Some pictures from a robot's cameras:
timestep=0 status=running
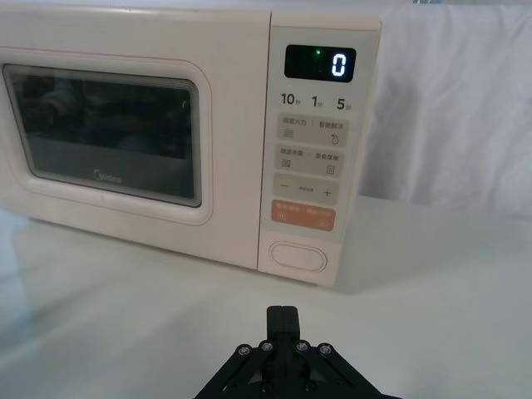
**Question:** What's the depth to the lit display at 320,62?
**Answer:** 24.6 centimetres

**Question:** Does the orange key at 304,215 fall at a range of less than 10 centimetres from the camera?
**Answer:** no

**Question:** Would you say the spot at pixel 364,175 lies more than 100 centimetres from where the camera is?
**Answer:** no

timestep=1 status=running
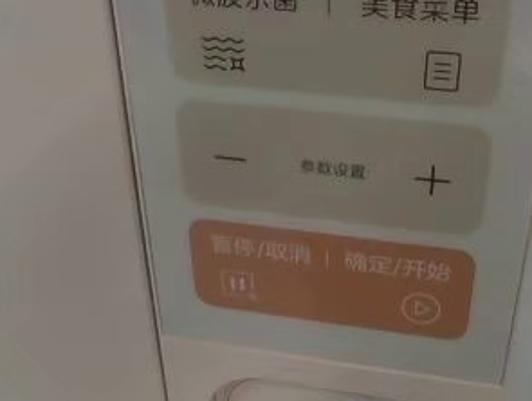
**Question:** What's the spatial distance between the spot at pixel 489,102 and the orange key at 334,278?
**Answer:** 5.0 centimetres

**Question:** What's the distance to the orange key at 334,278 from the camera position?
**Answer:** 14.8 centimetres

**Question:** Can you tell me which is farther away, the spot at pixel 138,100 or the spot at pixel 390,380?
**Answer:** the spot at pixel 390,380

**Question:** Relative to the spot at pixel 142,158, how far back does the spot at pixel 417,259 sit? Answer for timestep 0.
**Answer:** 7.1 centimetres

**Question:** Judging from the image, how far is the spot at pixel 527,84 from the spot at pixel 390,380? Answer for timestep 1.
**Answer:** 7.5 centimetres

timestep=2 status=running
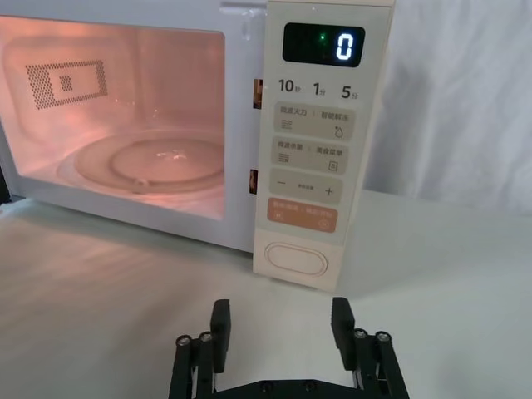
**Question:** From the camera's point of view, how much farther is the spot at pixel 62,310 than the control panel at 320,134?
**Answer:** 3.8 centimetres

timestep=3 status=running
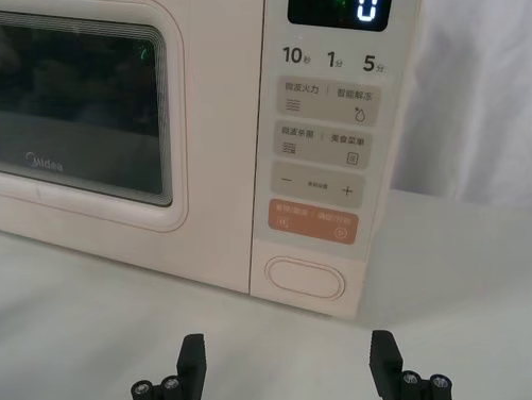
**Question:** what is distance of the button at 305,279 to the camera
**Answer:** 29.8 centimetres

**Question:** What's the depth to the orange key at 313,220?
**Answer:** 27.5 centimetres

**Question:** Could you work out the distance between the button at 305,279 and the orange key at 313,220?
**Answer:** 4.9 centimetres

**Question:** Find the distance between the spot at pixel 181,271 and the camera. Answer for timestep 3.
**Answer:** 33.3 centimetres

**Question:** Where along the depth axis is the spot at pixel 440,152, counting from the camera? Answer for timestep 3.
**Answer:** 58.2 centimetres

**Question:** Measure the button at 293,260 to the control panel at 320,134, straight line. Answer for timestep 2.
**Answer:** 12.0 centimetres

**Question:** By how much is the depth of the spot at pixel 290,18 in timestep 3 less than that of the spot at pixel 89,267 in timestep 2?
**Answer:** 10.5 centimetres

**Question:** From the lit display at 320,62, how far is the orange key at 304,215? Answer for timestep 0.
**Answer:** 13.0 centimetres

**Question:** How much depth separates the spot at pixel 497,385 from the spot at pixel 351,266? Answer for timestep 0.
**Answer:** 12.7 centimetres

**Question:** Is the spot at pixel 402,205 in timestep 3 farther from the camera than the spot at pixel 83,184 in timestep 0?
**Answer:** yes

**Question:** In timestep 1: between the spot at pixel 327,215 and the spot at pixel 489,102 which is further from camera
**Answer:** the spot at pixel 327,215

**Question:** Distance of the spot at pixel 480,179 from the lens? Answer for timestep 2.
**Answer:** 56.4 centimetres

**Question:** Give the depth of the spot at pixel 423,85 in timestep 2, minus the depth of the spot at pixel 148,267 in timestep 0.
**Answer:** 17.0 centimetres

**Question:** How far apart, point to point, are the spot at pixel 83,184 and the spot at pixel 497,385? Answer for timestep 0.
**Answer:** 44.2 centimetres

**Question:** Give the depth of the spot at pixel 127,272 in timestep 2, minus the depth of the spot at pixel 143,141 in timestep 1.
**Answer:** 18.6 centimetres

